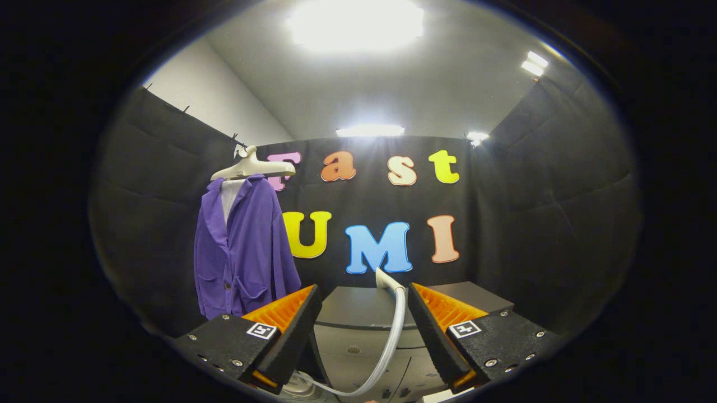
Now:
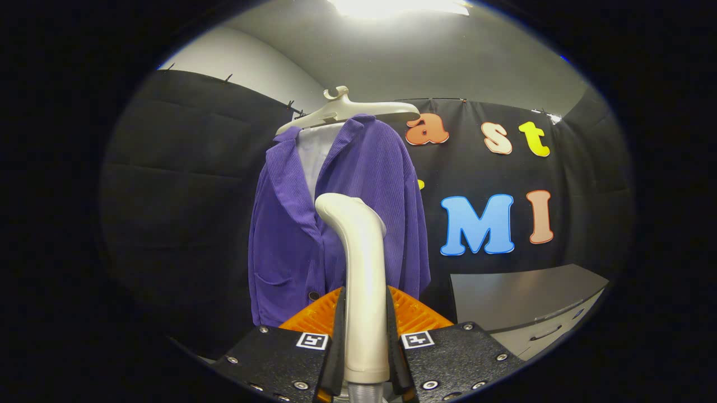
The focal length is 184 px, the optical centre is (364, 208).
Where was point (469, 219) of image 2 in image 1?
[368, 244]
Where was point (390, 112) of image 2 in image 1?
[278, 171]
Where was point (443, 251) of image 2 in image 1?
[349, 269]
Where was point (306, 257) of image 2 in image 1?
[222, 264]
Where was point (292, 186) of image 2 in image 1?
[215, 221]
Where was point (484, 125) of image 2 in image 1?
[391, 159]
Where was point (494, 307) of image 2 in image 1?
[348, 311]
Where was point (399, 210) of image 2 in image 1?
[267, 242]
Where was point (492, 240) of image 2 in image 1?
[391, 261]
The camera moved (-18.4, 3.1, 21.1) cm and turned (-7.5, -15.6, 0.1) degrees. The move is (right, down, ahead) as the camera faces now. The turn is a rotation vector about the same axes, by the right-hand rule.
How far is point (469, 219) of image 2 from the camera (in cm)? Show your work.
In image 1: (368, 244)
Lens distortion: too large to triangulate
Estimated depth ≈ 70.1 cm
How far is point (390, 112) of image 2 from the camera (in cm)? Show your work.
In image 1: (278, 171)
Lens distortion: too large to triangulate
Estimated depth ≈ 33.3 cm
